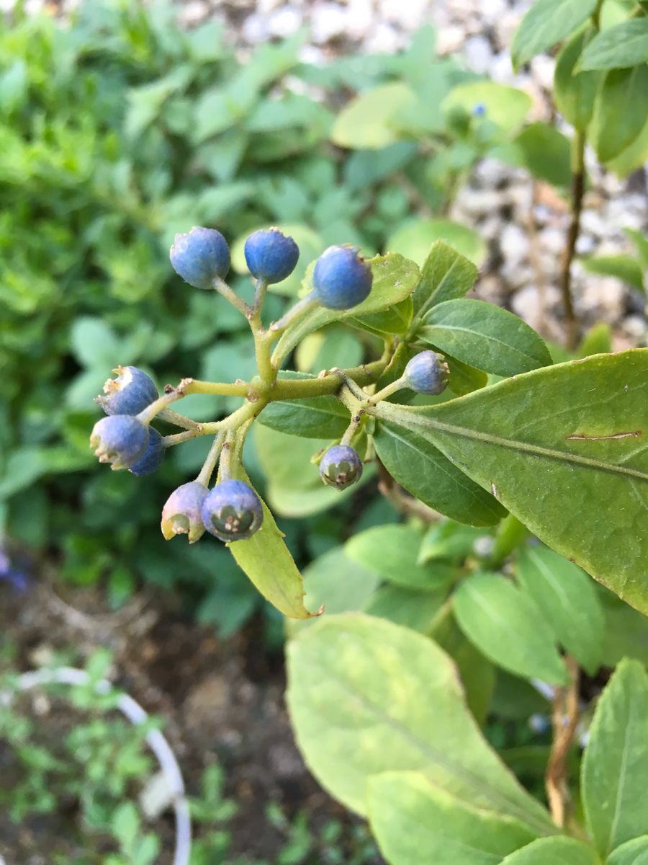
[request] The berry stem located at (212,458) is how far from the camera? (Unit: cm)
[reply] 12.9
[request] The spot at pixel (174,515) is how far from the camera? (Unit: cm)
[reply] 13.0
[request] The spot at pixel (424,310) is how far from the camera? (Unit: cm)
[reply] 15.1
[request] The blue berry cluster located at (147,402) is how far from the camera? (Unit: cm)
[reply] 13.2
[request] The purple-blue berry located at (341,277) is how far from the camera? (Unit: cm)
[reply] 12.7
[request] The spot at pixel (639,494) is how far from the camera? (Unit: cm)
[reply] 13.2
